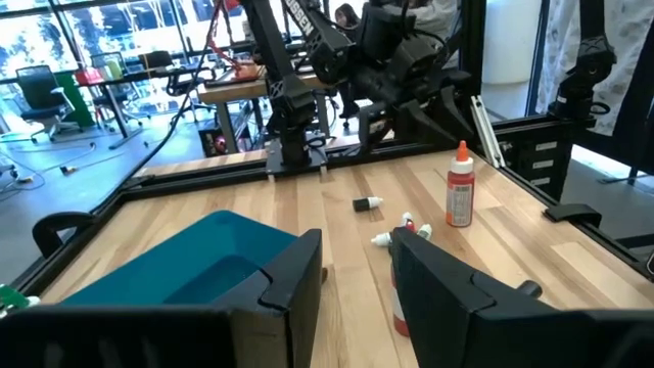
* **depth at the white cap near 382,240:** 43.5 centimeters
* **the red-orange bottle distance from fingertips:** 35.4 centimeters
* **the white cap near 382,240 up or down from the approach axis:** Down
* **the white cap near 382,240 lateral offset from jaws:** Right: 5.9 centimeters
